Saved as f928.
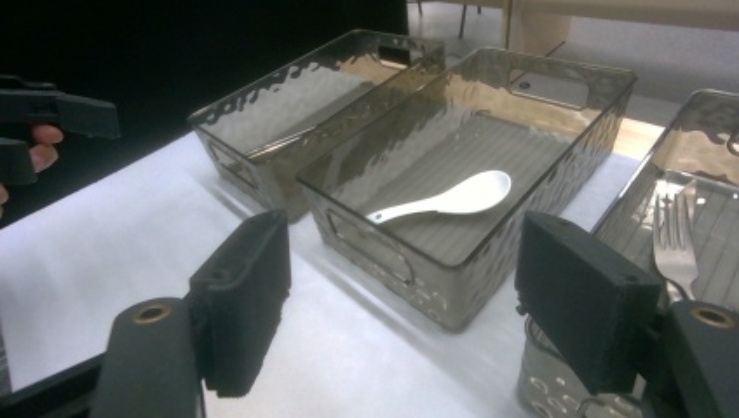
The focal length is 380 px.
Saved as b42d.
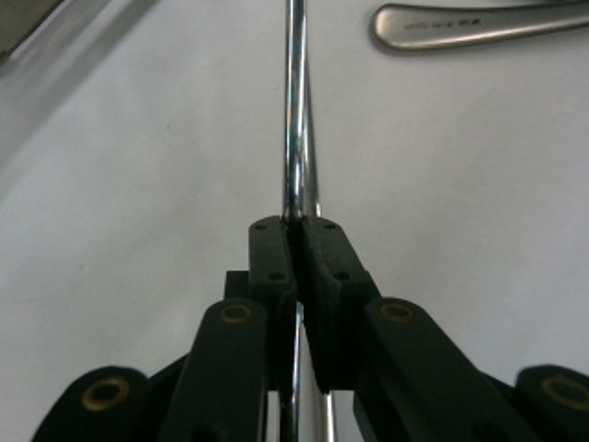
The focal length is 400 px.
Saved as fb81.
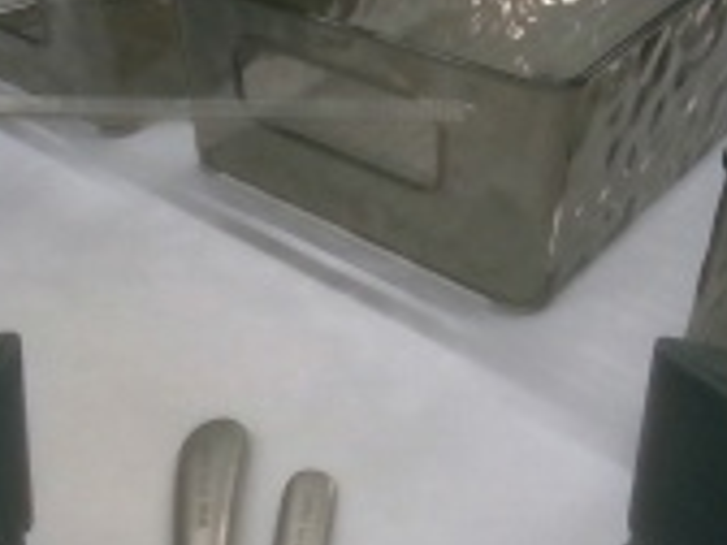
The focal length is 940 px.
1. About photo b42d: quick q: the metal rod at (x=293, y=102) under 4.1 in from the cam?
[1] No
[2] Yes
[1] No
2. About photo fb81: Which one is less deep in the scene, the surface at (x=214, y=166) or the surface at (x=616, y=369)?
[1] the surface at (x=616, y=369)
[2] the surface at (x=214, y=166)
[1] the surface at (x=616, y=369)
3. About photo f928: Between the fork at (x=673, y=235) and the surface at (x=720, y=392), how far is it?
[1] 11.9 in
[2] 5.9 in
[1] 11.9 in
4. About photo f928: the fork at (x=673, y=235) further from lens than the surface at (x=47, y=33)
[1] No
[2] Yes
[1] No
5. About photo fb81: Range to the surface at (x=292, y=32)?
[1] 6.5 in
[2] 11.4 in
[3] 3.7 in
[2] 11.4 in
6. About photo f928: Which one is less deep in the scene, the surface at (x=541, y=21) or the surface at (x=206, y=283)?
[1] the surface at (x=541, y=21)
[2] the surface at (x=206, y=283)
[2] the surface at (x=206, y=283)
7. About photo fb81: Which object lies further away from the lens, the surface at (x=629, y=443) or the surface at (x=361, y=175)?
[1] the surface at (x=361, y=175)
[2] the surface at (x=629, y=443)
[1] the surface at (x=361, y=175)
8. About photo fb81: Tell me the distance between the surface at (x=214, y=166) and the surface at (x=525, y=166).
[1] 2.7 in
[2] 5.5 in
[2] 5.5 in
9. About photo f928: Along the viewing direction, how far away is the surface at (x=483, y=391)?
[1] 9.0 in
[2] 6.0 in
[1] 9.0 in
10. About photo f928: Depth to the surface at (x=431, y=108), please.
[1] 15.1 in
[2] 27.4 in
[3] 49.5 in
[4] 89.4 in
[1] 15.1 in
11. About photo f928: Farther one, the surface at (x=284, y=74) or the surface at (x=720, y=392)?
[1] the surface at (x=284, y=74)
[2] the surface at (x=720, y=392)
[1] the surface at (x=284, y=74)
